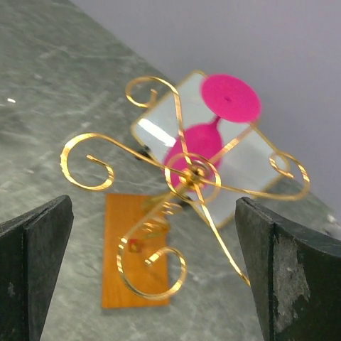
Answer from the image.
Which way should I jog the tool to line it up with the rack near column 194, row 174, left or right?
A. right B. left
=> A.
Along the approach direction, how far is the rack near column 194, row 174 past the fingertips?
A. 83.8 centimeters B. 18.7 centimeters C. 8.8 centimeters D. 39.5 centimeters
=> C.
